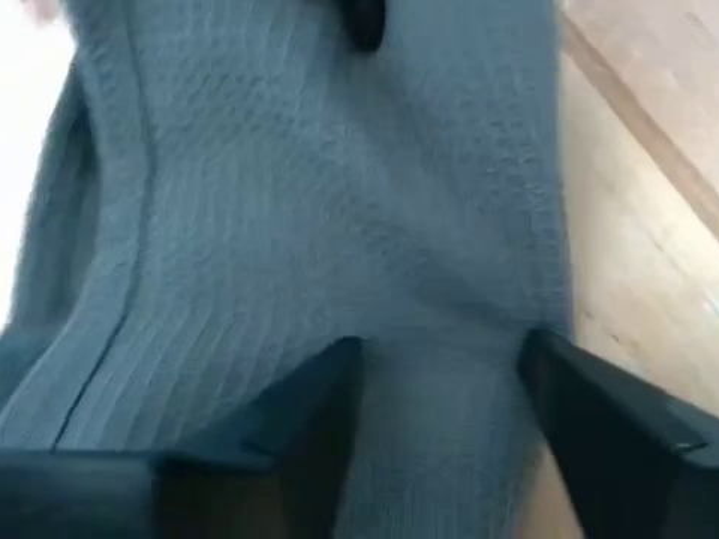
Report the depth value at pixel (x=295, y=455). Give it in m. 0.058m.
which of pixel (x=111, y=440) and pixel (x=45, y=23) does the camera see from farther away Pixel (x=45, y=23).
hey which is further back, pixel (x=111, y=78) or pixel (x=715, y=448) Pixel (x=111, y=78).
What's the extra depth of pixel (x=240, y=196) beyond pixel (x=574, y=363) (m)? 0.044m.
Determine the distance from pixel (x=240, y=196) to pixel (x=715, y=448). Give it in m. 0.110m.
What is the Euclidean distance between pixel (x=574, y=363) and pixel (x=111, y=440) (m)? 0.101m.
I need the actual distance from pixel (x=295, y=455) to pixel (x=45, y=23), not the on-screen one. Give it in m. 0.318m.
